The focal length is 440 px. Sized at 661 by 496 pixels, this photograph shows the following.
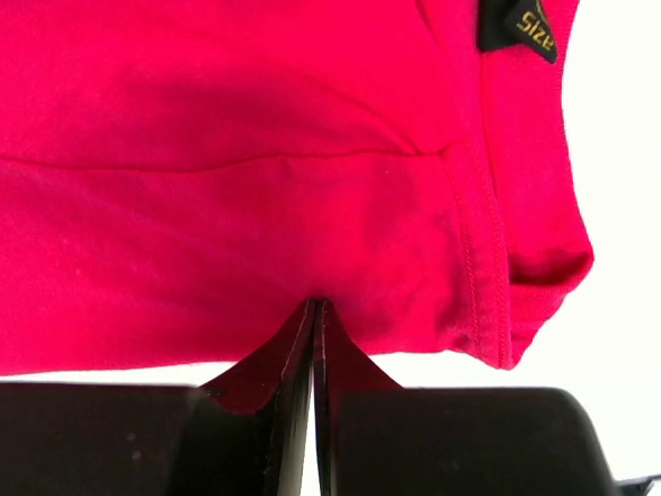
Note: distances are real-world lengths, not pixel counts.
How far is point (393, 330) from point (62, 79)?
0.118 meters

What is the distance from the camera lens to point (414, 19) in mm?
110

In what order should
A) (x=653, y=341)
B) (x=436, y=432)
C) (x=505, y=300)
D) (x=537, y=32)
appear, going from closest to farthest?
(x=436, y=432) → (x=537, y=32) → (x=505, y=300) → (x=653, y=341)

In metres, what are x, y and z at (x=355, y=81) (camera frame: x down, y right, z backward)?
(-0.043, 0.006, -0.116)

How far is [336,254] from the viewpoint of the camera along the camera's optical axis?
13.2 cm

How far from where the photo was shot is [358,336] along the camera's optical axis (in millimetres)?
147

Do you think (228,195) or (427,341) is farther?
(427,341)

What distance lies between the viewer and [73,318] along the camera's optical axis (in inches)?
5.40

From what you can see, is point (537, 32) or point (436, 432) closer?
point (436, 432)

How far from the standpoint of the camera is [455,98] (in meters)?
0.117

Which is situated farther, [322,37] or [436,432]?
[322,37]

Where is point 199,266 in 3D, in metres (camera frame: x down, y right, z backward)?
(0.006, -0.040, -0.135)

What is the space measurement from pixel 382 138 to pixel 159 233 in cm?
7.1

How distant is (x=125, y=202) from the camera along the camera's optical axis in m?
0.128

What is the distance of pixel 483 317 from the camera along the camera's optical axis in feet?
0.448

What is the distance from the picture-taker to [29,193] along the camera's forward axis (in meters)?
0.125

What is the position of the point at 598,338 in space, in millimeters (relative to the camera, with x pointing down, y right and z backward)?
(37, 110, -177)

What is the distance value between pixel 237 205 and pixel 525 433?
4.27 inches

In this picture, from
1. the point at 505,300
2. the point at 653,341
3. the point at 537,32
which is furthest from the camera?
the point at 653,341

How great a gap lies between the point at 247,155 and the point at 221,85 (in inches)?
0.75

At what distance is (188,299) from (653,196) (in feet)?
0.495

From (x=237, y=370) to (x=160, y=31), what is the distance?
0.083m

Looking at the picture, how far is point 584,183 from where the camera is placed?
132 millimetres
